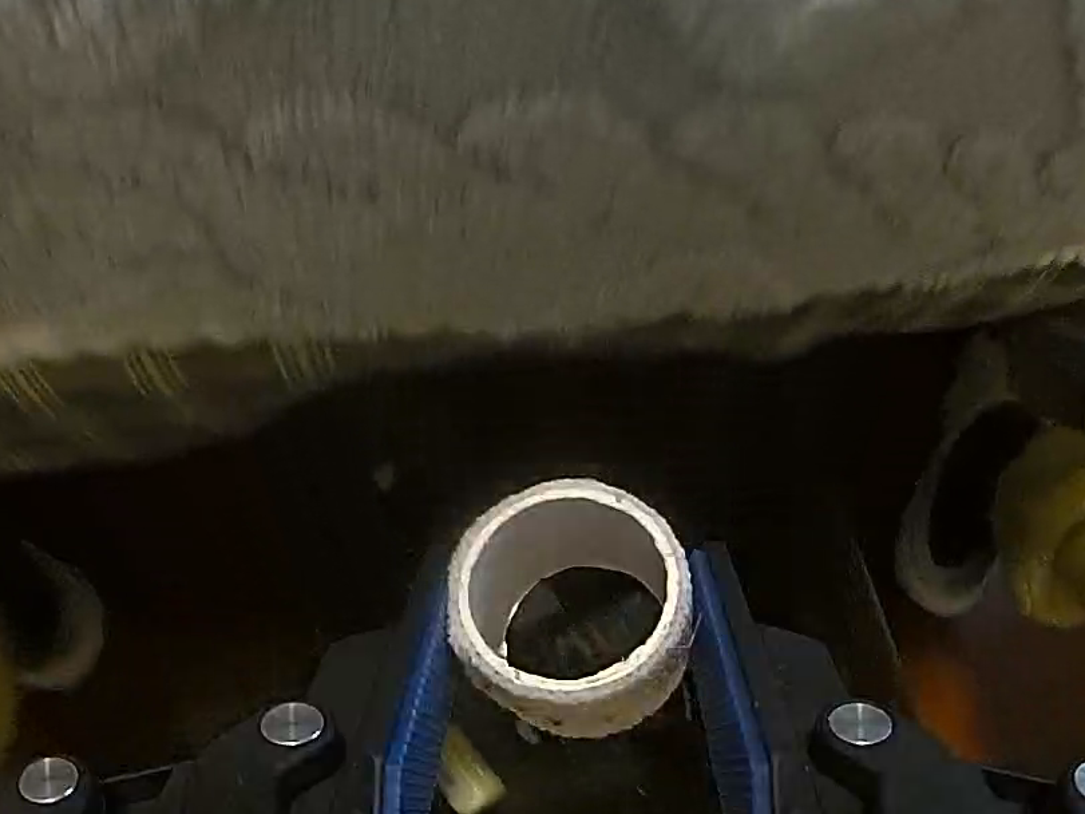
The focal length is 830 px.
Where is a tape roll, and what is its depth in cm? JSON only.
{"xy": [566, 524], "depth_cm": 11.3}
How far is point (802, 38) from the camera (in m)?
0.112
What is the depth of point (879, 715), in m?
0.076
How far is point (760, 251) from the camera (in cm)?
16.2
